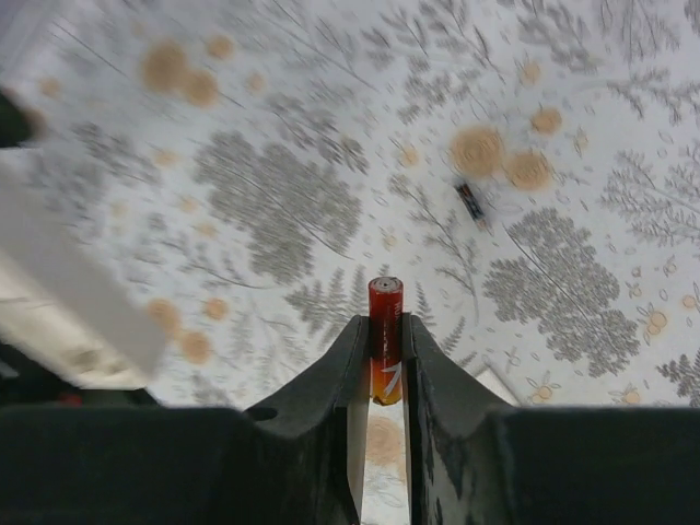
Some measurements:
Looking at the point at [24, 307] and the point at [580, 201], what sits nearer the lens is the point at [24, 307].
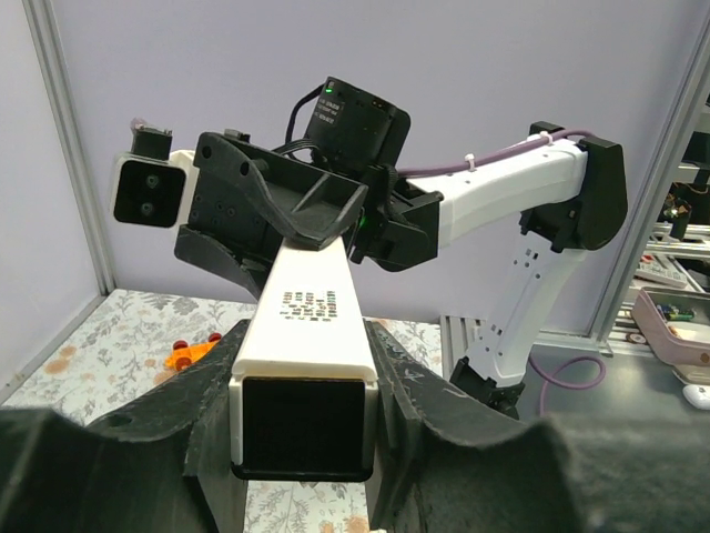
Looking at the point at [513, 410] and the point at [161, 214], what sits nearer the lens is the point at [161, 214].
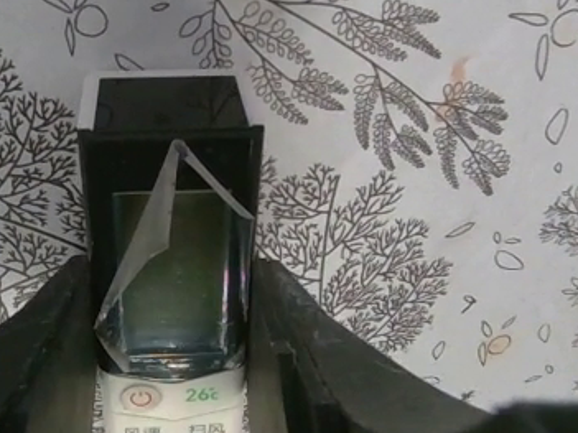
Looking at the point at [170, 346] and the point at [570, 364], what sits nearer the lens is the point at [170, 346].
